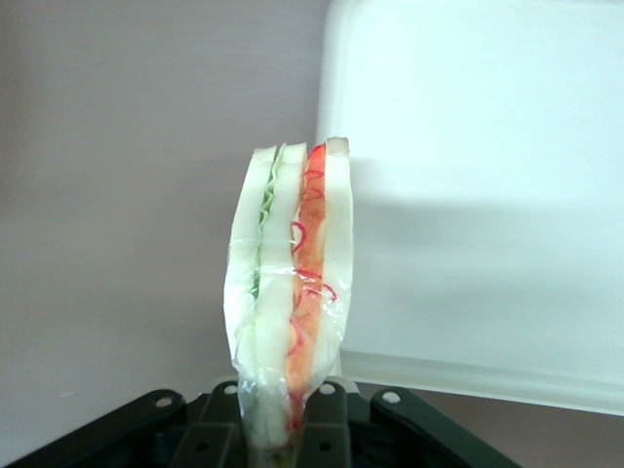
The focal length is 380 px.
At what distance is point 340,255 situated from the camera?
0.147 meters

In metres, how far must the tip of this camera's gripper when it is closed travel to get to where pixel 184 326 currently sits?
0.160

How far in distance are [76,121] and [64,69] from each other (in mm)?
33

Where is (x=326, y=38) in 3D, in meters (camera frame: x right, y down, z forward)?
(0.007, -0.122, 0.230)

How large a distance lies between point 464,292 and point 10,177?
0.338 metres

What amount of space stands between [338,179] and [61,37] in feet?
0.709

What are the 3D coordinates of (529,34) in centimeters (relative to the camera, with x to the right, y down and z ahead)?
(12.4, -11.8, 21.7)

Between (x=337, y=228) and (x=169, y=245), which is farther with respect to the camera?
(x=169, y=245)

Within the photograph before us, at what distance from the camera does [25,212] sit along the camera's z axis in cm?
28.1

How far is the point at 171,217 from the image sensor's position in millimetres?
271

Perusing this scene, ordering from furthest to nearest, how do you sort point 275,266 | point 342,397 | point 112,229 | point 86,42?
point 112,229
point 86,42
point 275,266
point 342,397

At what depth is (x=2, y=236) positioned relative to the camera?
288 mm

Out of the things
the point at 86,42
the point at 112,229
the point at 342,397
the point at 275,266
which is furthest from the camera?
the point at 112,229

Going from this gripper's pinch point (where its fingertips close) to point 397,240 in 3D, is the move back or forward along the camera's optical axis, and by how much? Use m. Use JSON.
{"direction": "forward", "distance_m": 0.096}

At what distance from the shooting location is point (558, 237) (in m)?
0.248

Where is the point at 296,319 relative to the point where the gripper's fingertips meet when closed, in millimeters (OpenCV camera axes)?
(6, -24, -30)

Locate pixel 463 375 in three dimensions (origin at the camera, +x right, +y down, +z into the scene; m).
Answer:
(0.112, 0.102, 0.282)

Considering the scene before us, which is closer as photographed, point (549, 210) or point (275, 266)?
point (275, 266)

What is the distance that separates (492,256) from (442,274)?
0.116ft

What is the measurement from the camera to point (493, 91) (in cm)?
22.7

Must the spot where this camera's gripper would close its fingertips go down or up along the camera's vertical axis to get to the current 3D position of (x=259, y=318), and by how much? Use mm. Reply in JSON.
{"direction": "up", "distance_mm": 25}

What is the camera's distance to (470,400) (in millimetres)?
289

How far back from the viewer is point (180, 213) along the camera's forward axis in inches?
10.61

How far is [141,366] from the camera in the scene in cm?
31.0

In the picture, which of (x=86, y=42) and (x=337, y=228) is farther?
(x=86, y=42)

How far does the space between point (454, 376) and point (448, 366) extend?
0.010m

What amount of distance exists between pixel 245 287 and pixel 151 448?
57 mm
